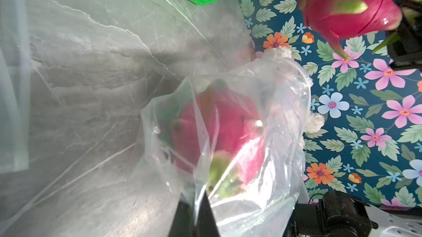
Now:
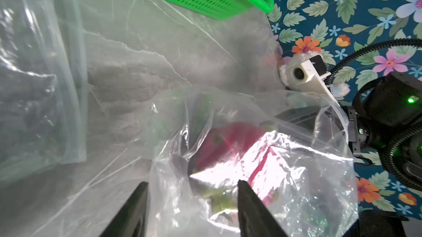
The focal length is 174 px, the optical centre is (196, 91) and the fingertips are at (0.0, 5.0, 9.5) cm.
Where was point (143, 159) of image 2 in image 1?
[114, 160]
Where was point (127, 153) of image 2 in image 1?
[92, 153]
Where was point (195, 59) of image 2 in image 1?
[174, 44]
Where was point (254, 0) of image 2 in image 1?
out of view
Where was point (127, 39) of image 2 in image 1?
[90, 9]
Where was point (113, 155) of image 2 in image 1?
[72, 158]
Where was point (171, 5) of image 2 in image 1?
out of view
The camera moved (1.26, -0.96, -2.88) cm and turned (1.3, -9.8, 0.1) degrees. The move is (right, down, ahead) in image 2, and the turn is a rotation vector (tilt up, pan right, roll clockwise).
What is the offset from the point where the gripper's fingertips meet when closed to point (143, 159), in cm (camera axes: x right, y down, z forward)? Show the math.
Same point in image 1: (114, 160)
Lens distortion: small
Corrected for the turn = (114, 160) rotated by (-1.3, 9.8, -0.1) degrees = (148, 160)
Shift in x = 148 - 143 = 5 px, too small to triangulate
Estimated depth ~ 17.5 cm
Right of the camera ~ -5.4 cm
Down from the camera ~ 6.4 cm
From the fingertips = (right, down, depth) - fingertips = (-5.4, 6.4, 17.5) - (0.0, 5.0, 9.5) = (-5.4, 1.4, 8.0) cm
Between the fingers? no
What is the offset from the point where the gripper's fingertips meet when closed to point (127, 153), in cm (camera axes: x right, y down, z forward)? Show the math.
Same point in image 1: (92, 153)
Lens distortion: small
Corrected for the turn = (92, 153) rotated by (-1.3, 9.8, -0.1) degrees = (128, 152)
Shift in x = 128 - 127 = 1 px, too small to triangulate
Estimated depth ~ 16.6 cm
Right of the camera ~ -6.6 cm
Down from the camera ~ 5.5 cm
From the fingertips = (right, down, depth) - fingertips = (-6.6, 5.5, 16.6) - (0.0, 5.0, 9.5) = (-6.6, 0.5, 7.1) cm
Between the fingers? no
